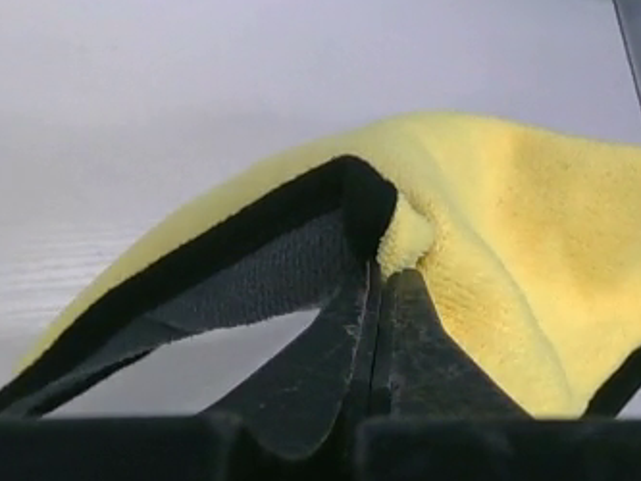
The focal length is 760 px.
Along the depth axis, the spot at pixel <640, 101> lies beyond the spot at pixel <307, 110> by 26.0 cm.
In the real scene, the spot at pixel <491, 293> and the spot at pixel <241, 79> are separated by 35.7 cm, point to point.
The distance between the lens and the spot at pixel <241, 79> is 49.5 cm.
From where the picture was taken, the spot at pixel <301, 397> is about 8.5 cm away.
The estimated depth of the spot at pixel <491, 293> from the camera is 16.9 cm.
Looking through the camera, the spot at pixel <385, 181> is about 15.7 cm away.
